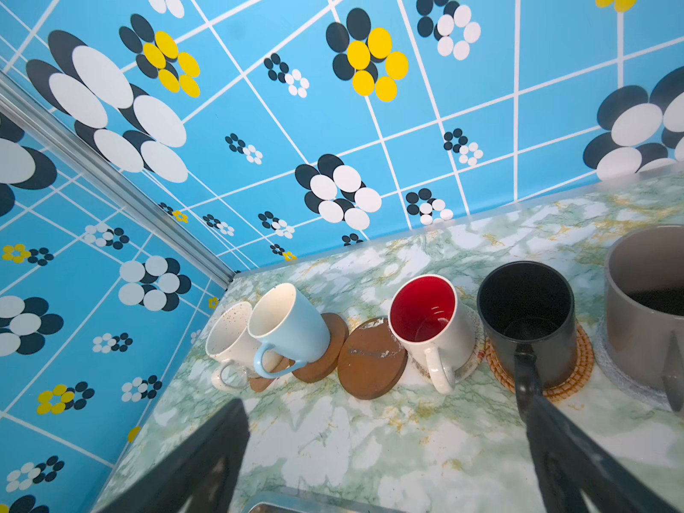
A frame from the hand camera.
- Which has the larger depth value, the spot at <514, 45> or the spot at <236, 293>?
(A) the spot at <514, 45>
(B) the spot at <236, 293>
- B
- Which has the larger depth value, the spot at <169, 123> or the spot at <631, 377>?
(A) the spot at <169, 123>
(B) the spot at <631, 377>
- A
- Which has the larger depth value, the spot at <667, 376> or the spot at <86, 182>?
(A) the spot at <667, 376>
(B) the spot at <86, 182>
- B
- Can you tell how far the spot at <140, 124> is from the camera?
(A) 1.783 m
(B) 1.040 m
(C) 3.054 m
(D) 0.607 m
- D
- Using depth, how far is the spot at <169, 123> from the spot at <667, 376>?
(A) 0.512 m
(B) 1.148 m
(C) 0.767 m
- C
- How much is the distance from the spot at <140, 124> to the spot at <631, 377>?
(A) 0.415 m
(B) 0.822 m
- B
